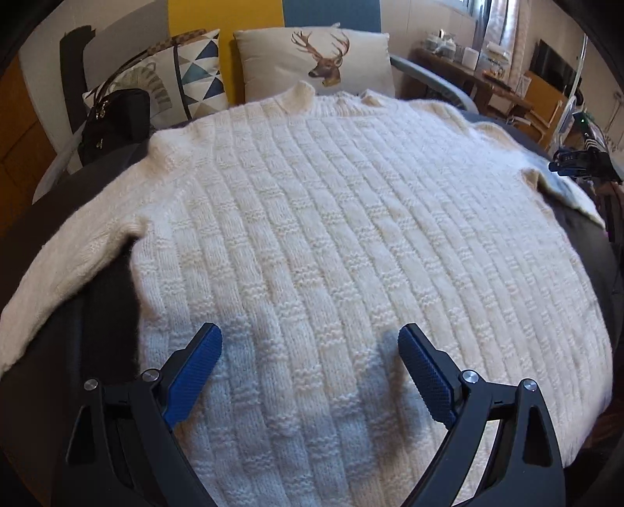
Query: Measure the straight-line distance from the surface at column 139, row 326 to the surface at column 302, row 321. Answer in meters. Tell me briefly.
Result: Looks like 0.100 m.
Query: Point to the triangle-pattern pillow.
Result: column 187, row 74
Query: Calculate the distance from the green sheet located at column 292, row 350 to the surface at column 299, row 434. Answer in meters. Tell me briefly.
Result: No green sheet in view, so I can't say.
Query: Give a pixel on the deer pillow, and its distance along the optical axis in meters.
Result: column 316, row 58, 0.514 m
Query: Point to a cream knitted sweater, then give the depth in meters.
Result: column 332, row 218, 0.159 m
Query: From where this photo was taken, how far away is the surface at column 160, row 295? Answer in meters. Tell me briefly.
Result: About 0.126 m from the camera.
